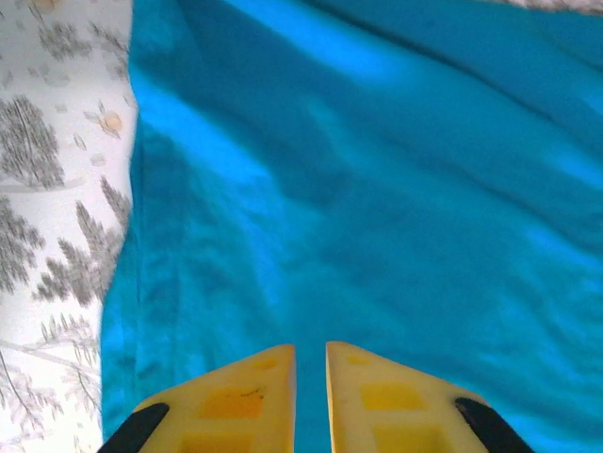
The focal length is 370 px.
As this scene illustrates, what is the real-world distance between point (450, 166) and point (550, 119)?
0.084 m

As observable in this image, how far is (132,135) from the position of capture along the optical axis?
194 mm

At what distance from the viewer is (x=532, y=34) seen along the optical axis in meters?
0.239

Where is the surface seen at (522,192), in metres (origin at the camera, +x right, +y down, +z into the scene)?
(0.149, -0.024, 0.249)

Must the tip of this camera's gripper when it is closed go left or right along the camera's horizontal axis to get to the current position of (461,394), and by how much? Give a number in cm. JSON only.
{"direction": "right", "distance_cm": 2.6}

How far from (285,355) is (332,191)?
0.480 ft

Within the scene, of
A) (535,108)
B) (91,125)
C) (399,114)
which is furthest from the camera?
(535,108)

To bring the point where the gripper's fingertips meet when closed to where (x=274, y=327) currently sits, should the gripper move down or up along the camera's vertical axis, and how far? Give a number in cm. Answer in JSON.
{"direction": "down", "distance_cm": 2.6}

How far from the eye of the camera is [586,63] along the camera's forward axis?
248 mm

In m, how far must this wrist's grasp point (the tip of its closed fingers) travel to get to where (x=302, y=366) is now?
0.143

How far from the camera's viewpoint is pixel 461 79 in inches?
8.98

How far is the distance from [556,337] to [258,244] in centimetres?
23.3

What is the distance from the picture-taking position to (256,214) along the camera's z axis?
8.28 inches

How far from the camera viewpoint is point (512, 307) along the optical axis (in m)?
0.258

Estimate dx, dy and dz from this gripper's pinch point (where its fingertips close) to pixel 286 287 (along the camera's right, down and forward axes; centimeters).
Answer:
(-1.2, 0.2, 12.6)

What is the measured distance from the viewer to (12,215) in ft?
0.602

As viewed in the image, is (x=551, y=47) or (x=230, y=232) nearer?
(x=230, y=232)

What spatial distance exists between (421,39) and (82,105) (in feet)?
0.641

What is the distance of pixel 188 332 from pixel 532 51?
0.280 metres

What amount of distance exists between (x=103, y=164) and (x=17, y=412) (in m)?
0.139

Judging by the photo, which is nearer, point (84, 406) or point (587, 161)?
point (84, 406)

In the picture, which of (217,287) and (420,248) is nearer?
(217,287)

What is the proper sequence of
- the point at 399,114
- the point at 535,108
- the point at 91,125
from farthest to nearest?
the point at 535,108 → the point at 399,114 → the point at 91,125

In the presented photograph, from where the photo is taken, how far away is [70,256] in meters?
0.191

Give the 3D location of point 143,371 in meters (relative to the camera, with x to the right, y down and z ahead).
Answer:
(-0.090, 0.080, 0.203)

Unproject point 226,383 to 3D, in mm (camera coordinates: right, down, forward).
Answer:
(-15, 31, 72)

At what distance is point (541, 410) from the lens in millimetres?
273
